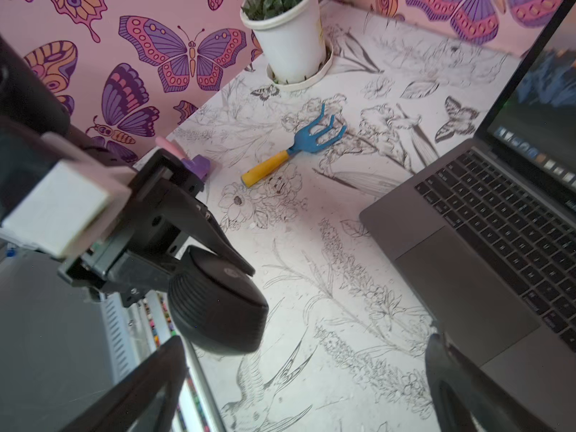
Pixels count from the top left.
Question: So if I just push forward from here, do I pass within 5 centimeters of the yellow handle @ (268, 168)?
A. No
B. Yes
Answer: A

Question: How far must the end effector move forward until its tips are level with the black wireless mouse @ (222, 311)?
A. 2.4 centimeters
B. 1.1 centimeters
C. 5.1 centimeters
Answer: A

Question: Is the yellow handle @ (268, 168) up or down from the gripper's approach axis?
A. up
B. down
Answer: B

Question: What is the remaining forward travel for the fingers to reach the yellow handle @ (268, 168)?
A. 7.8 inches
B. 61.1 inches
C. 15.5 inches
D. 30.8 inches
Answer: C

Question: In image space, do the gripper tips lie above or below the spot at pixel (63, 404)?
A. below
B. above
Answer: B

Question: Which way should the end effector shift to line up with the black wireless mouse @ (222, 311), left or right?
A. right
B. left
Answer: B

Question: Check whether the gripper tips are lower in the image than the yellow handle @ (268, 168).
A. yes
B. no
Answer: A

